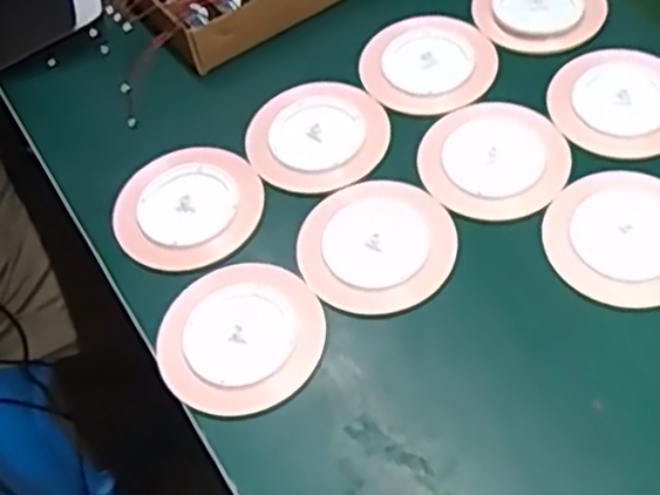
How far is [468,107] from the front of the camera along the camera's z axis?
595mm

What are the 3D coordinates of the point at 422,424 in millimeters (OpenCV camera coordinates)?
(53, 100, 474)

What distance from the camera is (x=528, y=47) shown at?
2.057 ft

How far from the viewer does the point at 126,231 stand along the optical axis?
0.577m

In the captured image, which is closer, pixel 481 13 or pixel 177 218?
pixel 177 218

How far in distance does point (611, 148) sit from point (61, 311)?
54.1 cm

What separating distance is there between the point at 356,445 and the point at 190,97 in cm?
30.4

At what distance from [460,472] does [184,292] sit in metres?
0.206

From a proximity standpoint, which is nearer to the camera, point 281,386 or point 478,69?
point 281,386

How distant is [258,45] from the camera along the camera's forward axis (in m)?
0.670

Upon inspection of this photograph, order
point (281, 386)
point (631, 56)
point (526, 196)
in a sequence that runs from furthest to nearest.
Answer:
point (631, 56)
point (526, 196)
point (281, 386)

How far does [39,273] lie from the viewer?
81.1cm

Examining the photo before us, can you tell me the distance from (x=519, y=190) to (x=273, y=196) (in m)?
0.167

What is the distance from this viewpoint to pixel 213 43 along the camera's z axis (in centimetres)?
64.3

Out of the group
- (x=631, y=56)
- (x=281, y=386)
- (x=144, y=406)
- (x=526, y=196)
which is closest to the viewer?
(x=281, y=386)

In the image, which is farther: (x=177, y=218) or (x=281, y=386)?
(x=177, y=218)

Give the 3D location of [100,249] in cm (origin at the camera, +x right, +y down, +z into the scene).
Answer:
(-15.7, 0.1, 58.4)

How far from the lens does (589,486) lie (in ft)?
1.469

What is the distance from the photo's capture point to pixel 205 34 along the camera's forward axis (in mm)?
630

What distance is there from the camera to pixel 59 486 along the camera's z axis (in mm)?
1071

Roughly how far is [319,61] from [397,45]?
6.1 centimetres

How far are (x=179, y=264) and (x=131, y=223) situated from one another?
0.050 meters

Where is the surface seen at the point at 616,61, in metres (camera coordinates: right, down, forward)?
(0.208, -0.135, 0.599)
